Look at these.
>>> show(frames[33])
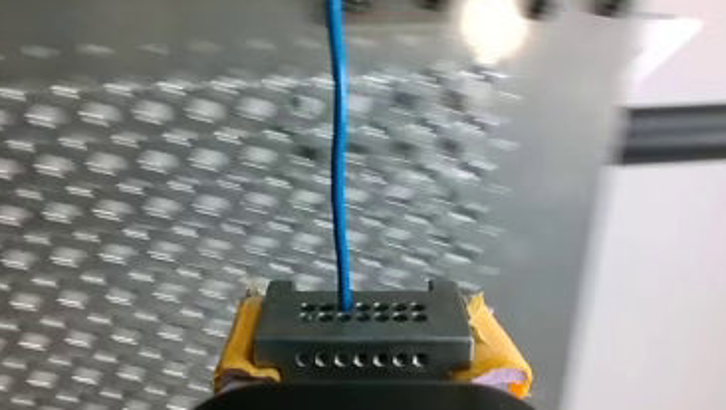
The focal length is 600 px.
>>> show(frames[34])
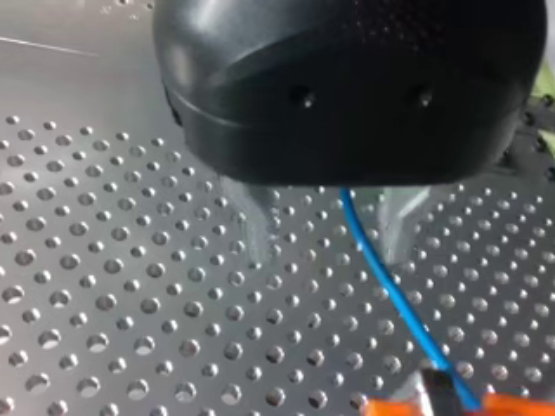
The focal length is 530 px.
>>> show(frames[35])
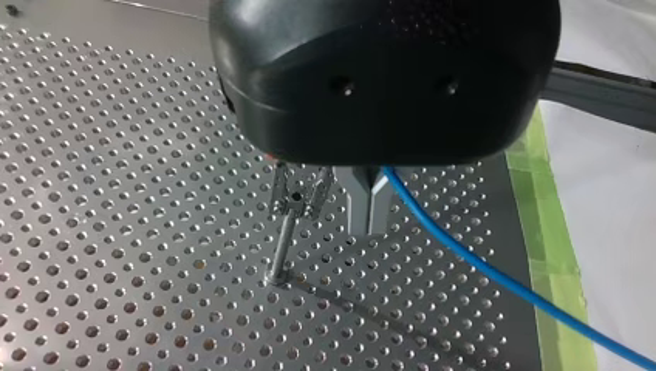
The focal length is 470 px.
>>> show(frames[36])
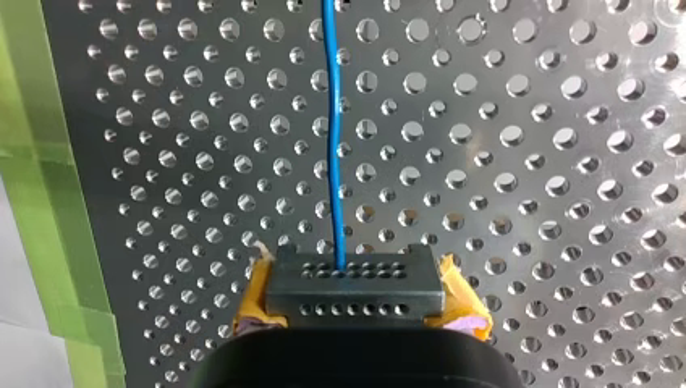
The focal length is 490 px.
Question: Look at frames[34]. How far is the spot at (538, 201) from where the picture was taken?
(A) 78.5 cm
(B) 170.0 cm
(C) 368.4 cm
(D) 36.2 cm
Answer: D

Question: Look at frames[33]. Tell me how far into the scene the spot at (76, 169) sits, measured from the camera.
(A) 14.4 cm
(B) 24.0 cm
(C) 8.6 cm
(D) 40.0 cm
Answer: B

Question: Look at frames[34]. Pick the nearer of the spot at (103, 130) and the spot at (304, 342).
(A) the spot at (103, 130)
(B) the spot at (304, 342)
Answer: B

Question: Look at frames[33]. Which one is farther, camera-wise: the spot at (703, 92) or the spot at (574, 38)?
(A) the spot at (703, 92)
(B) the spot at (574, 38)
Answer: A

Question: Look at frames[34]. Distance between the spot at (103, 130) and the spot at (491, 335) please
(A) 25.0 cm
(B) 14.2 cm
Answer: A

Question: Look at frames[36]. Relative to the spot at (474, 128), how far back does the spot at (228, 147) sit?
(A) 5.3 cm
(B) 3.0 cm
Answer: B

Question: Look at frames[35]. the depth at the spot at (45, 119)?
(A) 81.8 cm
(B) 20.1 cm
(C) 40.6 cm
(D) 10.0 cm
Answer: C

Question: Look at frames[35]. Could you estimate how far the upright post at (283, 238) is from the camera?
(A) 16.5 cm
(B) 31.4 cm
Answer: B

